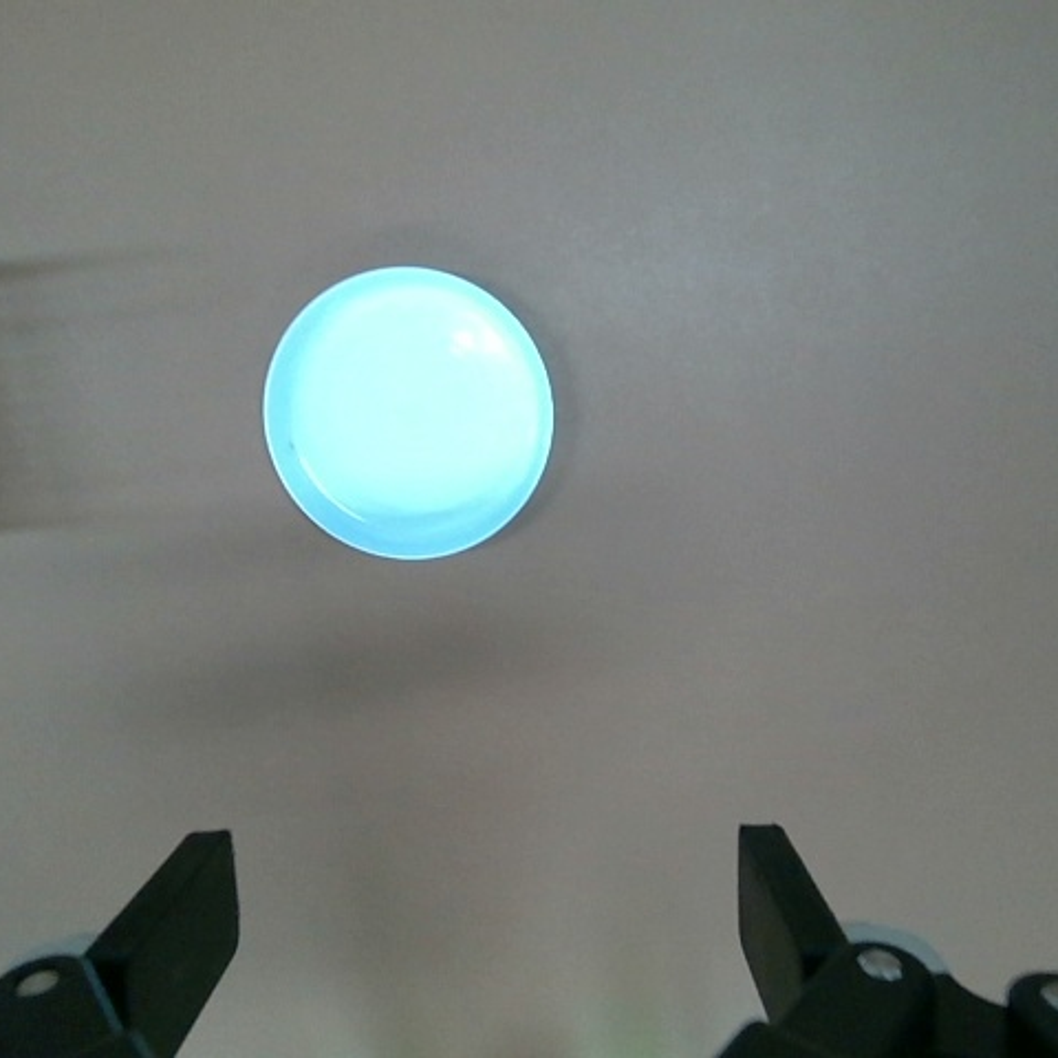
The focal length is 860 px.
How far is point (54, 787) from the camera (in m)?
0.608
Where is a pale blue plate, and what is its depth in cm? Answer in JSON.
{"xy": [408, 395], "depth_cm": 55.4}
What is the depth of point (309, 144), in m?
0.528
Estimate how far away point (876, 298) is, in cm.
54.3
